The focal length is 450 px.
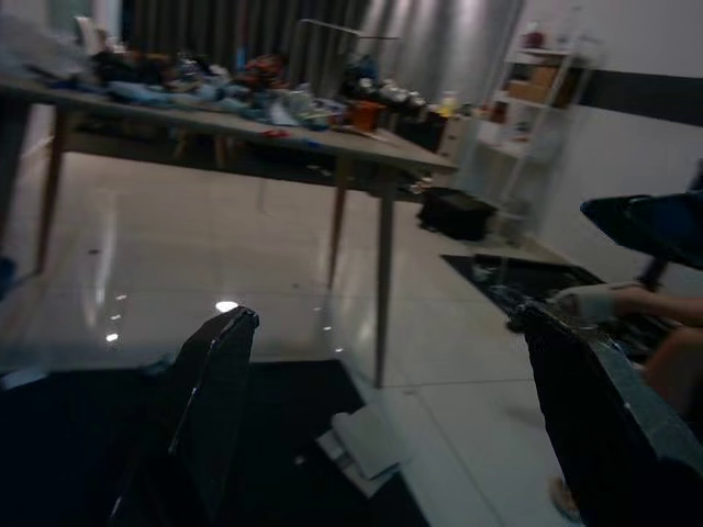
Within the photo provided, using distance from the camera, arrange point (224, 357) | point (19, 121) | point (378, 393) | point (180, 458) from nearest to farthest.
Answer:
point (180, 458) < point (224, 357) < point (19, 121) < point (378, 393)

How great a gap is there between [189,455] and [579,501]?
0.227 ft

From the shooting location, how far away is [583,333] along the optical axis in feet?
0.290

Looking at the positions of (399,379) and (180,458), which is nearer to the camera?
(180,458)

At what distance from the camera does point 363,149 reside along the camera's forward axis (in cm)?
104.9

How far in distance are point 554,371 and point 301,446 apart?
111.4cm

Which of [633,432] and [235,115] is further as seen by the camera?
[235,115]

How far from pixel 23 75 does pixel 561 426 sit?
1136 millimetres

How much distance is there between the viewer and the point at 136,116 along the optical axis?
2.947 feet

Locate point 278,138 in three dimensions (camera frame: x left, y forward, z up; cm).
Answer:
(16.9, 96.3, 26.0)

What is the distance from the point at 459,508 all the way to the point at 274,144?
0.939 metres

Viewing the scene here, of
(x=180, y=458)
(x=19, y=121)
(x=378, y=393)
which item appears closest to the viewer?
(x=180, y=458)

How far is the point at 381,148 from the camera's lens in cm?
111.6

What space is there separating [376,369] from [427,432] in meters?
0.235

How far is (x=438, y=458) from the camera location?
1176mm

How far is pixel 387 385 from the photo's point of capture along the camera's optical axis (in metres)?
1.395

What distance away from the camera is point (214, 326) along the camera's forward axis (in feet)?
0.318

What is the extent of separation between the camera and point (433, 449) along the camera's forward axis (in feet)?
3.937

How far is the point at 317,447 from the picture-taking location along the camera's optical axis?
1105 millimetres

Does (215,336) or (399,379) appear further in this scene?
(399,379)

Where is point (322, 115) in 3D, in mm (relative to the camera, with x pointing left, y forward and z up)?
(94, 1221, 392)

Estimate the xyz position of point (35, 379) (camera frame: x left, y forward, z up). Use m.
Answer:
(0.799, 1.109, -0.297)

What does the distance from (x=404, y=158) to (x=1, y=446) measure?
1.063m
